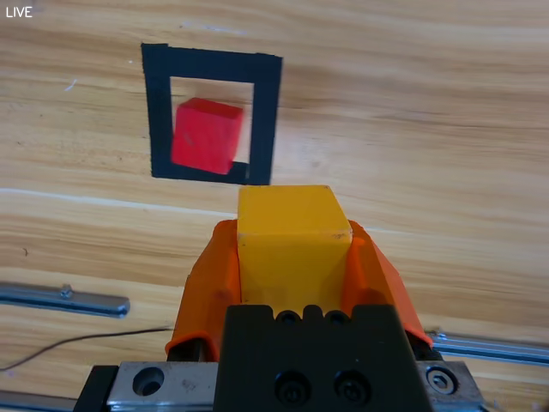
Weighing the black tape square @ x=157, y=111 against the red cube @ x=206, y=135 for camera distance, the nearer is the red cube.
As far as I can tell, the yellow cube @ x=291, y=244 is 12cm from the camera.
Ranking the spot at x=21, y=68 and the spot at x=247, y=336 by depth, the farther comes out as the spot at x=21, y=68.
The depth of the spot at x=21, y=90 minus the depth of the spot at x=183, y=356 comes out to 17cm.
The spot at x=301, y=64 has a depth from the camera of 24cm.
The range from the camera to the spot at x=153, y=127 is 27cm.
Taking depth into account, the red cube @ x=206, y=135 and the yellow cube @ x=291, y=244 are 13cm apart.
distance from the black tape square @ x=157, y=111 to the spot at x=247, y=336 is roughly 23cm
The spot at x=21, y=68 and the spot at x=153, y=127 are 11cm apart.
